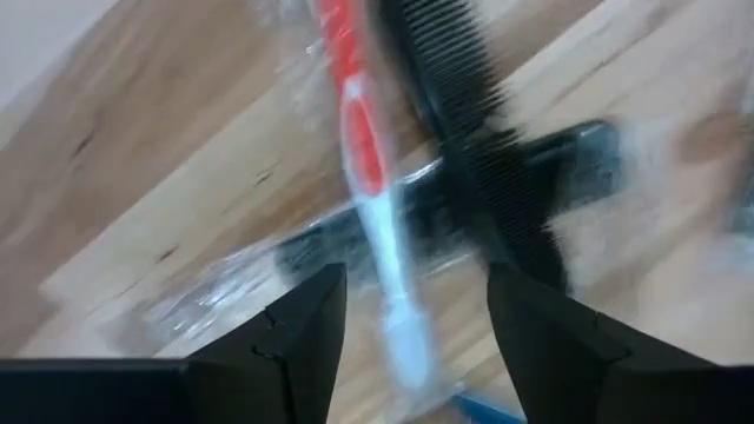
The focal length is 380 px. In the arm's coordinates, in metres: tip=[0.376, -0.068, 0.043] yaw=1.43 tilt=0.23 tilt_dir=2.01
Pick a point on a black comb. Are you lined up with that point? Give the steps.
Black comb: at (478, 130)
Spot straight below the gripper: (397, 257)
Error right in the picture ≈ 0.026 m
Error up in the picture ≈ 0.042 m
Picture right, in the arm's axes = (cos(yaw), sin(yaw)) = (cos(1.43), sin(1.43)) = (0.140, 0.990)
Picture up, in the arm's axes = (-sin(yaw), cos(yaw)) = (-0.990, 0.140)
Move = error right · picture right + error up · picture up = 0.026 · (0.140, 0.990) + 0.042 · (-0.990, 0.140) = (-0.038, 0.032) m
Goal = tip + move = (0.376, -0.068) + (-0.038, 0.032) = (0.338, -0.036) m
Length of the move = √((-0.038)² + 0.032²) = 0.050 m
Lined up (within 0.02 m)? 0.050 ≥ 0.02, so no
